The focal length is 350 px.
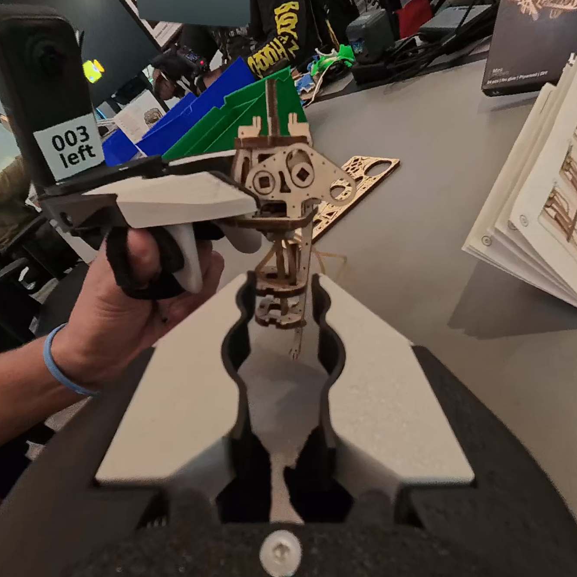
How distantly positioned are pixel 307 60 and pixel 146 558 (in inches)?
57.47

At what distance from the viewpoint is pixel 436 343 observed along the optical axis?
0.789ft

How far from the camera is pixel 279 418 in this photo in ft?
0.867

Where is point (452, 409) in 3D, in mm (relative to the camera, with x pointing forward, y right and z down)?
(74, 36, 27)

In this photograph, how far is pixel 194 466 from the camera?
0.063 meters

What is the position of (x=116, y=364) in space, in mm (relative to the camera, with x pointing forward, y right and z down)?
(247, -123, 56)

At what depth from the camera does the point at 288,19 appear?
119.0cm

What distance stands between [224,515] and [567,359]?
23.1cm

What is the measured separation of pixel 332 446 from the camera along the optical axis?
0.223ft

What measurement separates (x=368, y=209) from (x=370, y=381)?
1.110ft

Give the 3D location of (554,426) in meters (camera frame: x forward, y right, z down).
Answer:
(0.174, 0.136, 0.071)

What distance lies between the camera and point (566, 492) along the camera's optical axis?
6.07 inches

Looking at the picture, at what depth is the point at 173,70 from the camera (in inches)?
49.39

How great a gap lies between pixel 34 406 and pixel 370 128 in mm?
532

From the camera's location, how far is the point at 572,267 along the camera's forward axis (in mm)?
190

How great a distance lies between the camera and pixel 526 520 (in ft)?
0.178

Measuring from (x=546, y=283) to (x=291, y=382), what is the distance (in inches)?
7.26

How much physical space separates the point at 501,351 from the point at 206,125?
709 millimetres
